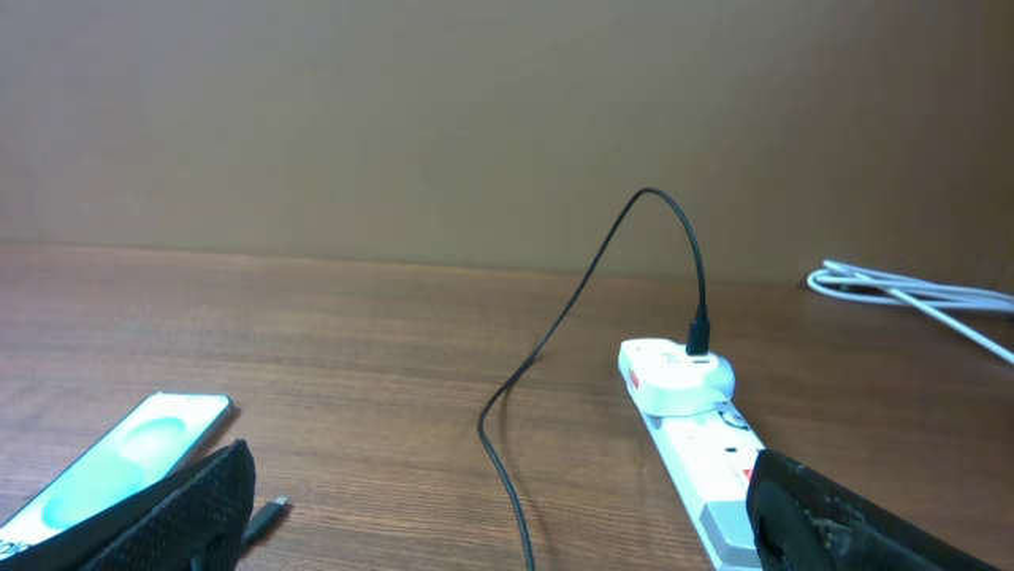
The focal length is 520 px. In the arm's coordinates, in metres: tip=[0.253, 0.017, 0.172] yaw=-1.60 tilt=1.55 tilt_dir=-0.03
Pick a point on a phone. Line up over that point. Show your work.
Phone: pixel (160, 433)
Spot straight below the gripper: below the image
Error right in the image ≈ -0.234 m
Error up in the image ≈ 0.204 m
Image right, in the arm's axes = (cos(yaw), sin(yaw)) = (cos(-1.60), sin(-1.60)) = (-0.029, -1.000)
Image up, in the arm's axes = (-sin(yaw), cos(yaw)) = (1.000, -0.029)
Move = error right × image right + error up × image up = -0.234 × (-0.029, -1.000) + 0.204 × (1.000, -0.029) = (0.211, 0.228) m
New position = tip + move = (0.253, 0.017) + (0.211, 0.228) = (0.464, 0.245) m
Length of the move = √(0.211² + 0.228²) = 0.311 m
Lined up before moving (within 0.02 m)? 0.311 ≥ 0.02, so no
